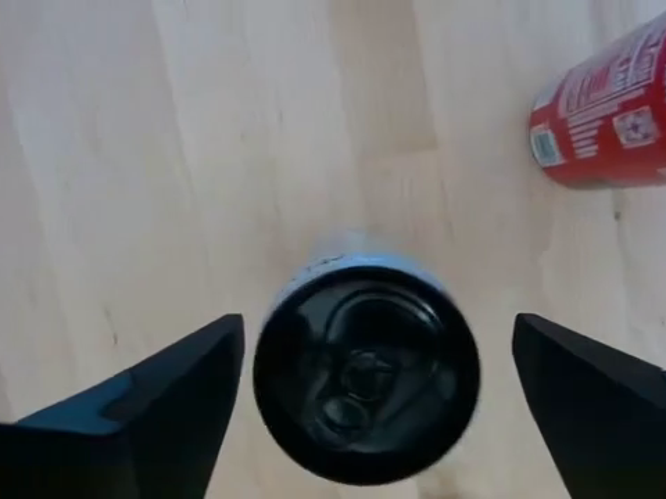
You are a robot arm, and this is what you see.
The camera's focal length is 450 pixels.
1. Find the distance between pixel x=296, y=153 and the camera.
approx. 25.4 centimeters
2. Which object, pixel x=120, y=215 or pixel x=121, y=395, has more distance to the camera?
pixel x=120, y=215
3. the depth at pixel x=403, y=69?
approx. 24.9 centimeters
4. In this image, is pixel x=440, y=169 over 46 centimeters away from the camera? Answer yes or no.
no
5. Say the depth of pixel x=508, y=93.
approx. 24.9 centimeters
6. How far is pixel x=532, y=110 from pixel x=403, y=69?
approx. 7.5 centimeters
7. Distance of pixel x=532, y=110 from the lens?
approx. 25.0 centimeters
